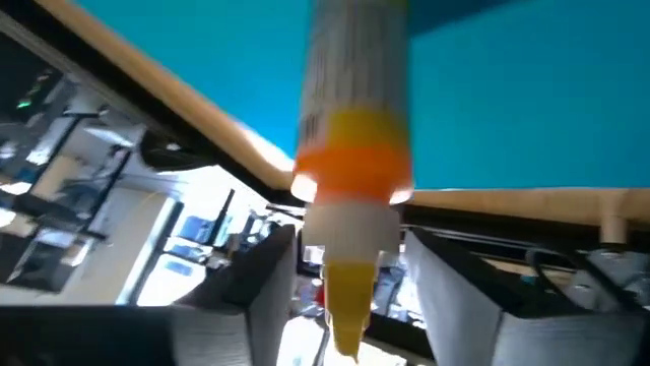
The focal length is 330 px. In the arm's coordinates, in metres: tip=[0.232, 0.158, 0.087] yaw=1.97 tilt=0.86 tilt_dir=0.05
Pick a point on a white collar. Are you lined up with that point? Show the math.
White collar: pixel (350, 239)
Spot straight below the gripper: (422, 61)
Offset right in the image ~ -0.002 m
Offset up in the image ~ 0.021 m (measured parallel to the ground, though from here the point appears below the landing spot)
Image right, in the arm's axes = (cos(yaw), sin(yaw)) = (cos(1.97), sin(1.97)) = (-0.389, 0.921)
Image up, in the arm's axes = (-sin(yaw), cos(yaw)) = (-0.921, -0.389)
Move = offset right * image right + offset up * image up = -0.002 * (-0.389, 0.921) + 0.021 * (-0.921, -0.389) = (-0.019, -0.010) m
Goal = tip + move = (0.232, 0.158) + (-0.019, -0.010) = (0.213, 0.148) m
Length of the move = sqrt((-0.019)**2 + (-0.010)**2) = 0.021 m
Lined up (within 0.02 m)? 0.021 >= 0.02, so no
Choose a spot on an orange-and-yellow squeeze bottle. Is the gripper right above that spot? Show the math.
Orange-and-yellow squeeze bottle: pixel (350, 122)
Spot straight below the gripper: (422, 61)
Offset right in the image ~ -0.013 m
Offset up in the image ~ 0.031 m (measured parallel to the ground, though from here the point appears below the landing spot)
Image right, in the arm's axes = (cos(yaw), sin(yaw)) = (cos(1.97), sin(1.97)) = (-0.389, 0.921)
Image up, in the arm's axes = (-sin(yaw), cos(yaw)) = (-0.921, -0.389)
Move = offset right * image right + offset up * image up = -0.013 * (-0.389, 0.921) + 0.031 * (-0.921, -0.389) = (-0.023, -0.024) m
Goal = tip + move = (0.232, 0.158) + (-0.023, -0.024) = (0.209, 0.134) m
Length of the move = sqrt((-0.023)**2 + (-0.024)**2) = 0.033 m
Lined up (within 0.02 m)? 0.033 >= 0.02, so no
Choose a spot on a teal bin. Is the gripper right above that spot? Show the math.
Teal bin: pixel (528, 93)
Spot straight below the gripper: (422, 61)
Offset right in the image ~ 0.048 m
Offset up in the image ~ -0.005 m
Image right, in the arm's axes = (cos(yaw), sin(yaw)) = (cos(1.97), sin(1.97)) = (-0.389, 0.921)
Image up, in the arm's axes = (-sin(yaw), cos(yaw)) = (-0.921, -0.389)
Move = offset right * image right + offset up * image up = 0.048 * (-0.389, 0.921) + (-0.005) * (-0.921, -0.389) = (-0.014, 0.046) m
Goal = tip + move = (0.232, 0.158) + (-0.014, 0.046) = (0.218, 0.204) m
Length of the move = sqrt((-0.014)**2 + 0.046**2) = 0.048 m
Lined up (within 0.02 m)? 0.048 >= 0.02, so no
